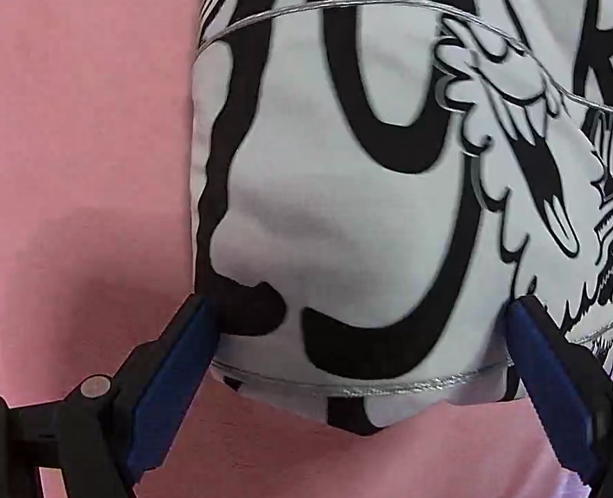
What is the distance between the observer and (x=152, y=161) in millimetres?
148

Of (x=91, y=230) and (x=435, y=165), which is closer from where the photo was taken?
(x=435, y=165)

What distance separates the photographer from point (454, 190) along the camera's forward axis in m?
0.104

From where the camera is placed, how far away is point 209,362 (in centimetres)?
11.2

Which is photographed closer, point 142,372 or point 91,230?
point 142,372

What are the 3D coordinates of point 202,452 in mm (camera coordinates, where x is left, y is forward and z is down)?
(44, 157, 84)

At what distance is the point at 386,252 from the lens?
102 millimetres

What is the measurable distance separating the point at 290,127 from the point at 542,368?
0.086 metres

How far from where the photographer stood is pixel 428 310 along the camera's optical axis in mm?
104

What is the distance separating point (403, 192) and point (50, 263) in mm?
128

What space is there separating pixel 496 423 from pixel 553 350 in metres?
0.131

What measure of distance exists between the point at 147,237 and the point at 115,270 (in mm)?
18

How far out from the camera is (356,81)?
0.102m

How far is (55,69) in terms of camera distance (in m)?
0.136

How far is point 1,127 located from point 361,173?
5.57 inches

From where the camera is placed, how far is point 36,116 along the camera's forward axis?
135 mm

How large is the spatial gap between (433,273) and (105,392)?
3.19 inches

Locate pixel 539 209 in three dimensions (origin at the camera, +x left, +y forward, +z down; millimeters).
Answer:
(-70, 116, -11)

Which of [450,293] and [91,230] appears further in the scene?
[91,230]

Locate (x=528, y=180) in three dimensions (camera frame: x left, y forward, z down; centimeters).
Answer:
(-6.6, 11.4, -1.9)

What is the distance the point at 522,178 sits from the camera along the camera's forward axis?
0.369ft
